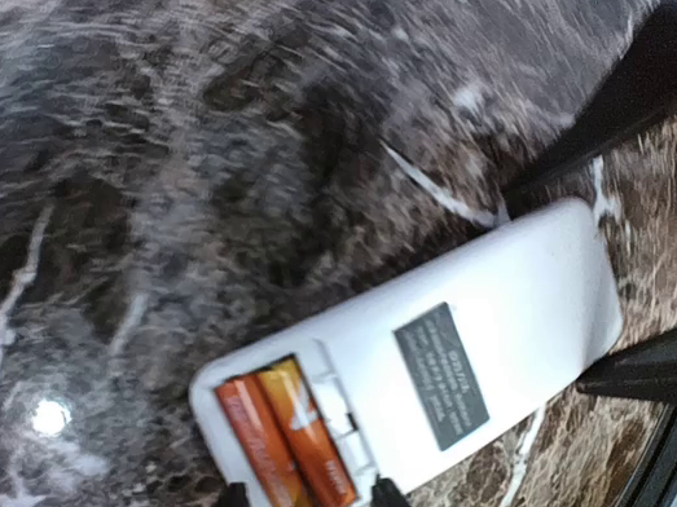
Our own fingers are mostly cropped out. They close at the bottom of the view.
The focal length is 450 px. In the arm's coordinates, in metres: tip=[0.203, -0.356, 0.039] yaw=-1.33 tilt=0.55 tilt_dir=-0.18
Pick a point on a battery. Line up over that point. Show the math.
Battery: pixel (241, 397)
Where the gripper would land: (303, 485)
Error right in the picture ≈ -0.014 m
Error up in the picture ≈ 0.023 m
Picture right, in the arm's axes = (cos(yaw), sin(yaw)) = (cos(-1.33), sin(-1.33)) = (0.238, -0.971)
Picture up, in the arm's axes = (-sin(yaw), cos(yaw)) = (0.971, 0.238)
Move = error right * picture right + error up * picture up = -0.014 * (0.238, -0.971) + 0.023 * (0.971, 0.238) = (0.019, 0.019) m
Target = tip + move = (0.203, -0.356) + (0.019, 0.019) = (0.222, -0.337) m
Distance to move = sqrt(0.019^2 + 0.019^2) = 0.027 m
Lined up to begin with (within 0.02 m)? 0.027 >= 0.02, so no
